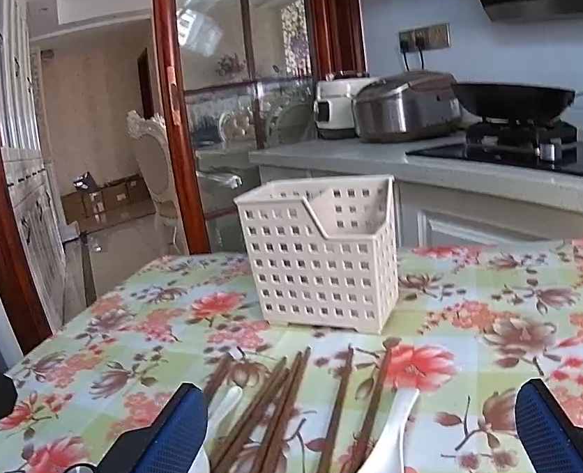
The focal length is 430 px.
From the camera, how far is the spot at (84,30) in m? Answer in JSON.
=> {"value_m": 4.44}
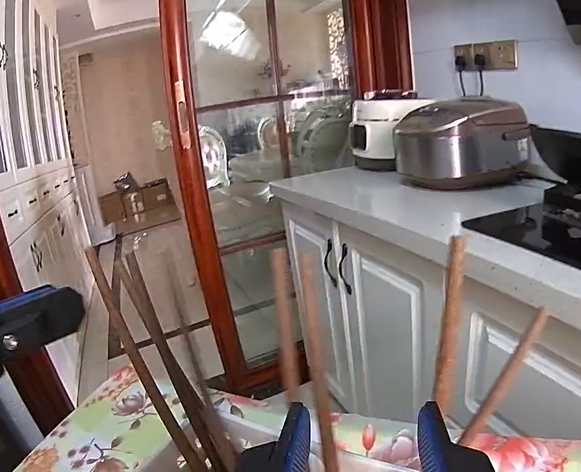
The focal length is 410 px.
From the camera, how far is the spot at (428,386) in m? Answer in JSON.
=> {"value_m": 0.75}
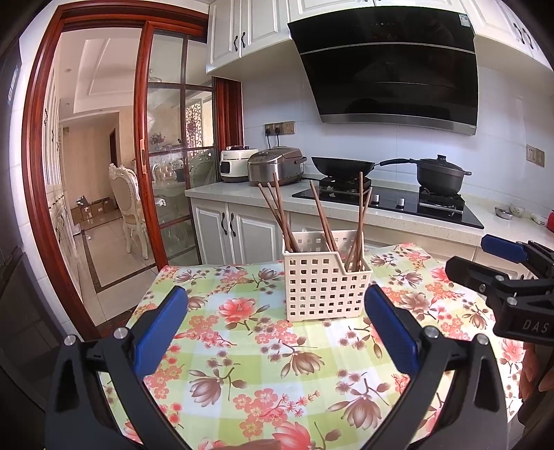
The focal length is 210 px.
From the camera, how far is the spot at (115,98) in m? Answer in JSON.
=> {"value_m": 2.89}
